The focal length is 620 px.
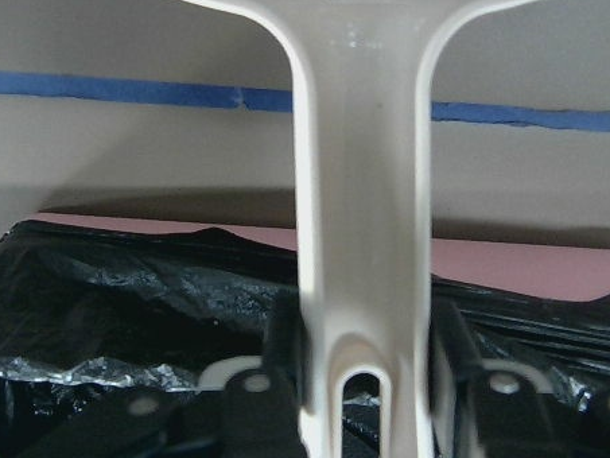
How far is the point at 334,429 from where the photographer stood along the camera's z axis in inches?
5.68

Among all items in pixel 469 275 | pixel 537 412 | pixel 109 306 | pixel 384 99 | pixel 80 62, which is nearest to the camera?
pixel 537 412

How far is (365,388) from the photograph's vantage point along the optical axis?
0.155 meters

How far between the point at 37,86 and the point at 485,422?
8.28 inches

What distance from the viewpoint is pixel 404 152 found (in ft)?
0.446

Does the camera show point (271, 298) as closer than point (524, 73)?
Yes

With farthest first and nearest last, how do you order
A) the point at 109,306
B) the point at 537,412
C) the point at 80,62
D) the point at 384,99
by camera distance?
the point at 80,62 → the point at 109,306 → the point at 384,99 → the point at 537,412

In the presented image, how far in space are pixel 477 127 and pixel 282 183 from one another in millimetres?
86

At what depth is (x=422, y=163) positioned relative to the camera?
136mm

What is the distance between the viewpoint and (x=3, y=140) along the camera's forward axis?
24.8 cm

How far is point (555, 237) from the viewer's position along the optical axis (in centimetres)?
28.6

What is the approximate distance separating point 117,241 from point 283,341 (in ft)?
0.441

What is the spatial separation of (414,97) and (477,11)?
23mm

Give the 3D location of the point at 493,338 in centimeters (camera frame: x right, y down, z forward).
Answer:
(6.7, 3.9, 22.4)

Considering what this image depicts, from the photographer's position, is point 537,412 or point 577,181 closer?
point 537,412

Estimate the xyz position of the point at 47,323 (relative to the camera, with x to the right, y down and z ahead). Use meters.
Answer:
(-0.081, 0.030, 0.200)

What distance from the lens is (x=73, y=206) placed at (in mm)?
263

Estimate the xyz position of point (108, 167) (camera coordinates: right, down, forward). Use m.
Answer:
(-0.081, -0.025, 0.256)

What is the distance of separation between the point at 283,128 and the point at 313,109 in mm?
119

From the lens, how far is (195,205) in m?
0.266

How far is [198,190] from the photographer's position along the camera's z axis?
0.263 m

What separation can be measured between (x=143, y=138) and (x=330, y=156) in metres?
0.135

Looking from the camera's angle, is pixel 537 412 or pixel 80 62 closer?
pixel 537 412
